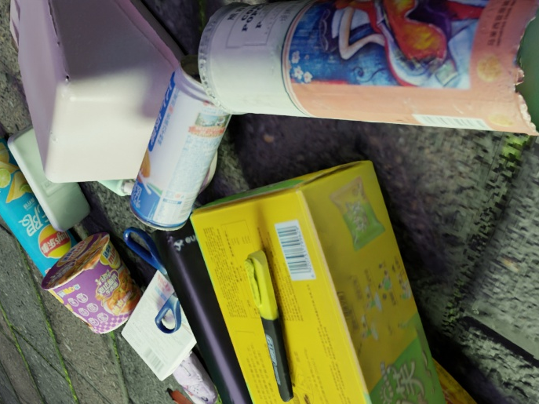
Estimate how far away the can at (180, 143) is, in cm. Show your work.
Edge pixels: (195, 59), (140, 220)
Real size ~ 13.5 cm
Size in the image = sqrt((195 - 140)**2 + (220 - 59)**2) = 170 px
Focal length ~ 720 px
Depth = focal length * real size / size in the image = 720 * 13.5 / 170 = 57.2 cm
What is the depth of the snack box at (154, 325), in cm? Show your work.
Edge pixels: (156, 271), (163, 379)
Real size ~ 13.3 cm
Size in the image = sqrt((163 - 156)**2 + (379 - 271)**2) = 108 px
Depth = focal length * real size / size in the image = 720 * 13.3 / 108 = 88.7 cm
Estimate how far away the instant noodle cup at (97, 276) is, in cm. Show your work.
Edge pixels: (63, 255), (129, 317)
Real size ~ 11.9 cm
Size in the image = sqrt((129 - 63)**2 + (317 - 255)**2) = 91 px
Depth = focal length * real size / size in the image = 720 * 11.9 / 91 = 94.2 cm
